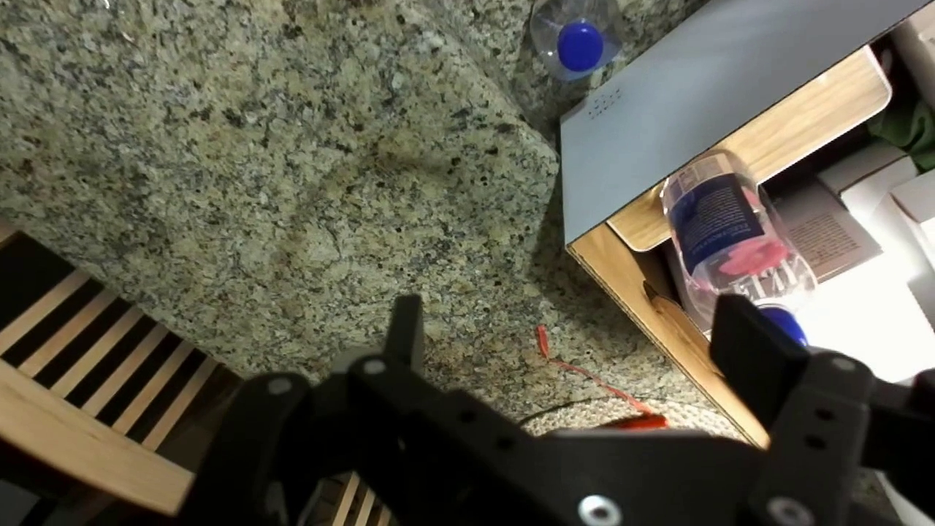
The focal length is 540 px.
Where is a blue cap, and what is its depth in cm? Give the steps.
Pixel: (579, 35)
Edges: (557, 47), (603, 47)
Size in pixels = 603 − 557 = 46 px
Physical size ≈ 3.0 cm
Depth = focal length × physical size ÷ size in pixels = 540 × 3.0 ÷ 46 = 35.2 cm
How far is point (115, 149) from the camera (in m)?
0.518
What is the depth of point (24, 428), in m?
0.666
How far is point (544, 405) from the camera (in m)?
0.658
